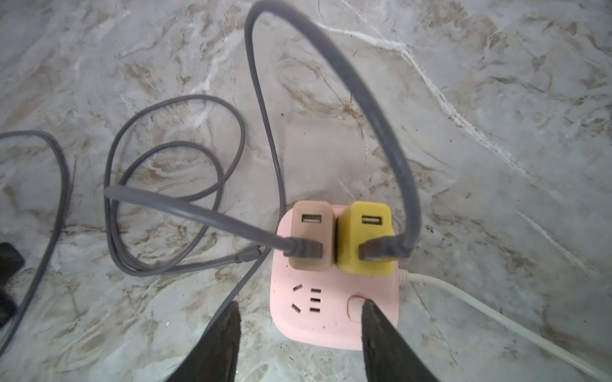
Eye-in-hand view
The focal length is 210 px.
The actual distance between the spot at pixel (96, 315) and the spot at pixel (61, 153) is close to 19.1 centimeters.
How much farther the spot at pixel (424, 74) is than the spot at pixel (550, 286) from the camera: 6.8 centimeters.
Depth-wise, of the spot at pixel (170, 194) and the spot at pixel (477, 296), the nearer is the spot at pixel (477, 296).
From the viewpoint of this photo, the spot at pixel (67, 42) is 31.8 centimeters away.
